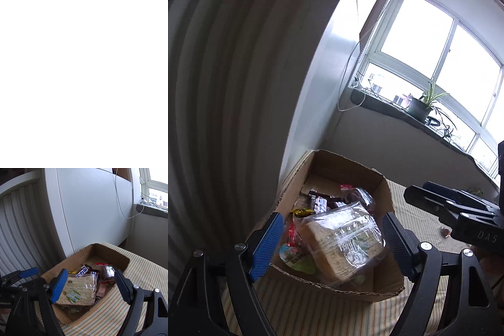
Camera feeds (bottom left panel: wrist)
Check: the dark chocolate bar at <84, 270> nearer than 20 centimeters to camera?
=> No
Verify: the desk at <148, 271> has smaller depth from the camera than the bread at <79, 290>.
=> No
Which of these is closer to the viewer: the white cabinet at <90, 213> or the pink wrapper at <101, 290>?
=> The pink wrapper is nearer.
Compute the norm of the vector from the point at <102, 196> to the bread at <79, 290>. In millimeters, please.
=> Straight line: 371 millimeters.
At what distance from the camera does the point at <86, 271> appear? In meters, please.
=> Depth: 0.263 meters.
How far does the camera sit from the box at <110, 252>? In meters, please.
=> The camera is 0.278 meters from the box at <110, 252>.
